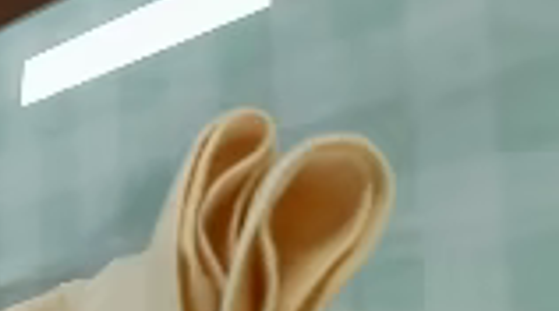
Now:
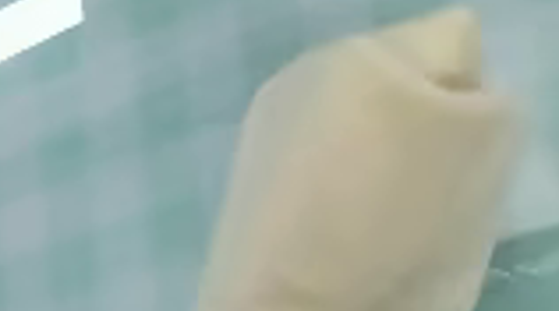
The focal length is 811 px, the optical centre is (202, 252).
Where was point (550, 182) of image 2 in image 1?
out of view
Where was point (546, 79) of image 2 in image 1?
out of view
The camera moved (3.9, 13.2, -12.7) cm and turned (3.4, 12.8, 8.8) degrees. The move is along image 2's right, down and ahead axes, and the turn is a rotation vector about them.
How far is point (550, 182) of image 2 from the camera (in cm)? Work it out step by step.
Same point in image 1: out of view, so can't triangulate
Depth by eye ≈ 40.2 cm
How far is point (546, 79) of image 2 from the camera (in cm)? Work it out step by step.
Same point in image 1: out of view, so can't triangulate
Depth by eye ≈ 40.5 cm
